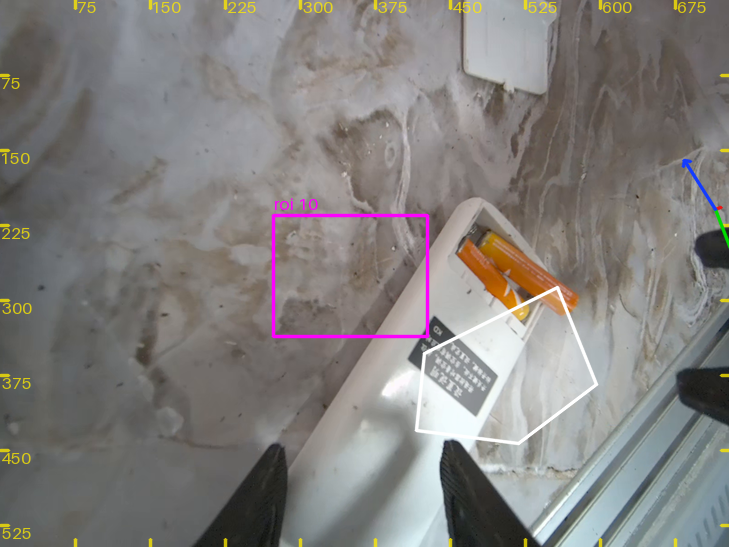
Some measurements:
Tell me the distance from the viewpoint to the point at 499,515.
I'd say 6.3 cm.

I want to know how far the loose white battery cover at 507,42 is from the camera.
About 14.6 cm from the camera.

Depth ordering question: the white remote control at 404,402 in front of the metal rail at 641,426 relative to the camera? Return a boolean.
true

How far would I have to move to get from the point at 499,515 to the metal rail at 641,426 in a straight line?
~18.7 cm

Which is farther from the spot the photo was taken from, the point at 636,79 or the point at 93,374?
The point at 636,79 is more distant.

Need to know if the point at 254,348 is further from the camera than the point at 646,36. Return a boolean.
false

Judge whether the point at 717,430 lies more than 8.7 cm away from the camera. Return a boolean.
true

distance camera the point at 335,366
Looks like 11.3 cm.

